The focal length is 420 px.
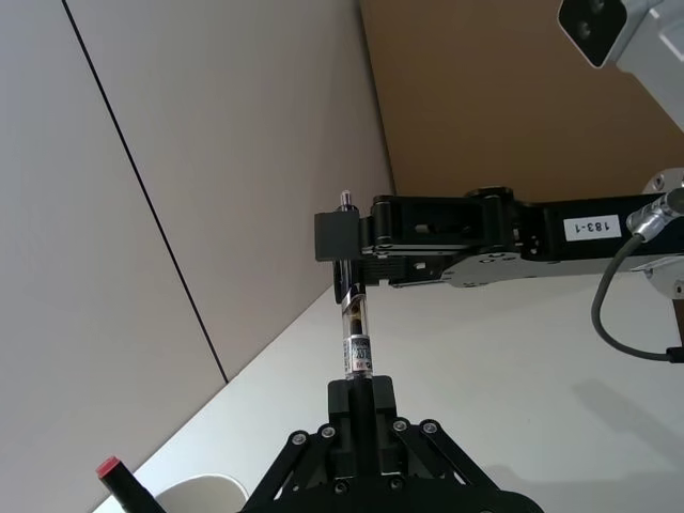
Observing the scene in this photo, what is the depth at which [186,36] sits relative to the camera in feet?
1.71

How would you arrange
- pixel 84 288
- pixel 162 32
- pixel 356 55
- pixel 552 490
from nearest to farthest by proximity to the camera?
pixel 552 490
pixel 84 288
pixel 162 32
pixel 356 55

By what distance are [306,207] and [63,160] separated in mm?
386

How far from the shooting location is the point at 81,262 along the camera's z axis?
427 mm

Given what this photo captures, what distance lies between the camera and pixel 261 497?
124 millimetres

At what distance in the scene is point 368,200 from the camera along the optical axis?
36.30 inches

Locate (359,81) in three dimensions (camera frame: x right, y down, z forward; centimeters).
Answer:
(3.2, -35.0, 87.3)

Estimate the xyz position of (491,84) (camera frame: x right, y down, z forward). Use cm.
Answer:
(26.5, -29.8, 75.6)

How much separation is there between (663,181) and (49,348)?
1.621 feet

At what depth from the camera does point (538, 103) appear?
730mm

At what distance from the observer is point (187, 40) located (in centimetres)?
52.4

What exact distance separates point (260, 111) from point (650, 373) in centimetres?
60.2

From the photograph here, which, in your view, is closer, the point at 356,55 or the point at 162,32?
the point at 162,32

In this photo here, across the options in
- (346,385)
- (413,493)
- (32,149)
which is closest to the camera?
(413,493)

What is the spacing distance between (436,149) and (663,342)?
52.2cm

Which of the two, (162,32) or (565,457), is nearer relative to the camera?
(565,457)

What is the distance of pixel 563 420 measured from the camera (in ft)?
1.39

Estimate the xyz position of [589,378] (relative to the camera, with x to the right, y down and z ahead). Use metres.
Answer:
(0.274, 0.144, 0.467)

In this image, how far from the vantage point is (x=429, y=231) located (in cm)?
15.4

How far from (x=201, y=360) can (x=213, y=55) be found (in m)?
0.41

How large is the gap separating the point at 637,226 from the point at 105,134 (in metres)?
0.48

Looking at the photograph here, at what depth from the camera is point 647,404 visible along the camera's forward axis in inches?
16.49

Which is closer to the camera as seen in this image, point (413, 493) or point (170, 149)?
point (413, 493)
